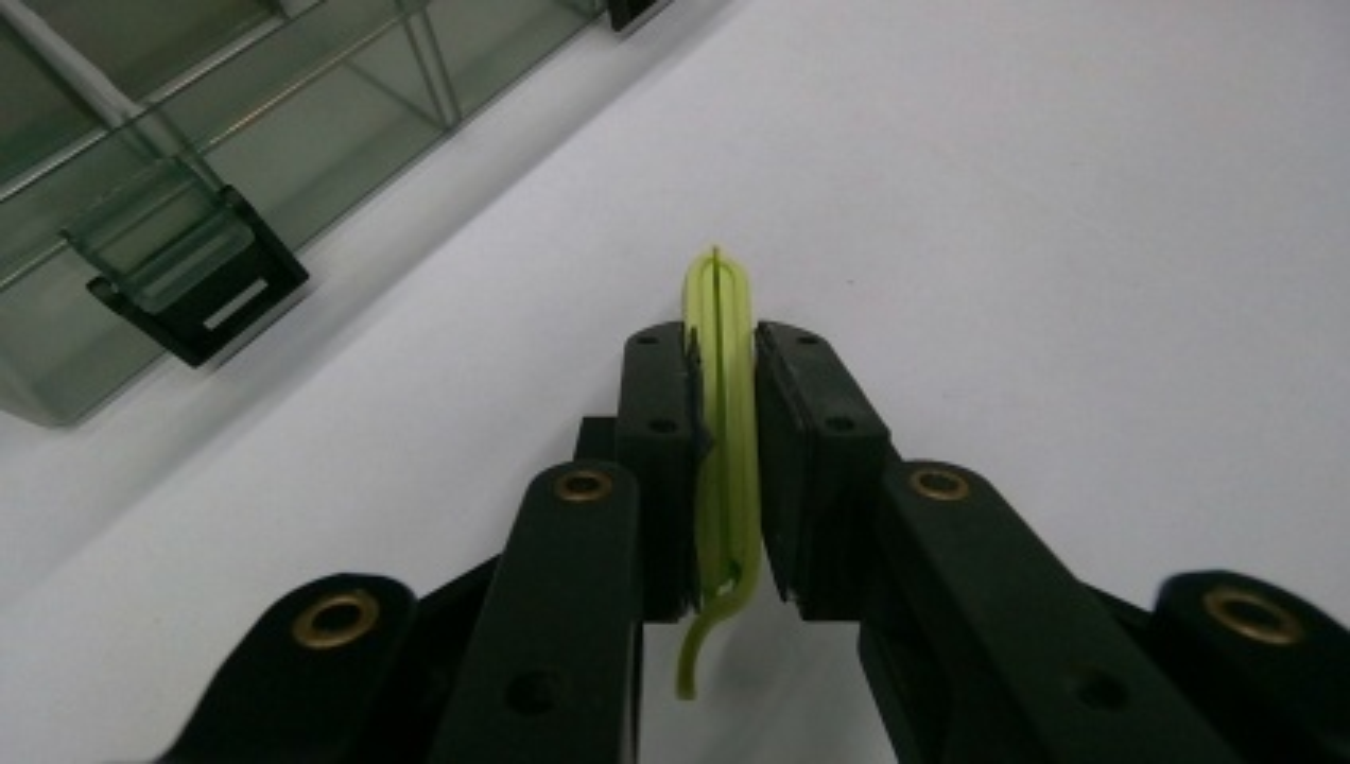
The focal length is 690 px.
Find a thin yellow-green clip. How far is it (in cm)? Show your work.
Position in the image: (717, 319)
Edges: (719, 622), (725, 256)
Span in the image = √((725 − 719)² + (622 − 256)²) = 366 px
True span ≈ 5.2 cm
Depth = focal length × true span / span in the image = 690 × 5.2 / 366 = 9.8 cm
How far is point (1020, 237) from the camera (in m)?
0.141
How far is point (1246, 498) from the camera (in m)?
0.117
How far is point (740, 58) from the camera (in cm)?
16.4
